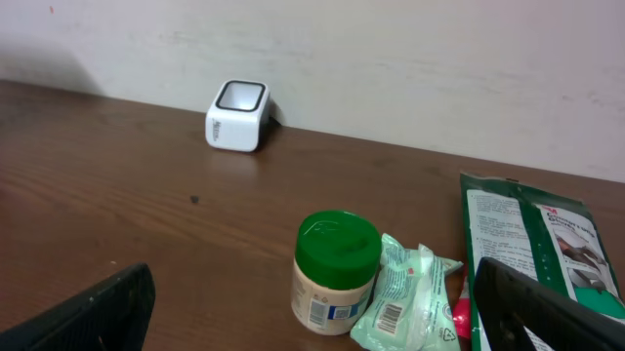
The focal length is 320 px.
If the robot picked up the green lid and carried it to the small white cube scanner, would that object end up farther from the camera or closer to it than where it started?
Farther
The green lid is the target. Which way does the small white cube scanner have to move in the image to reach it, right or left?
Right
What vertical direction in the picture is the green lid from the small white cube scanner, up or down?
Down
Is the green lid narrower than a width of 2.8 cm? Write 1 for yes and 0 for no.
0
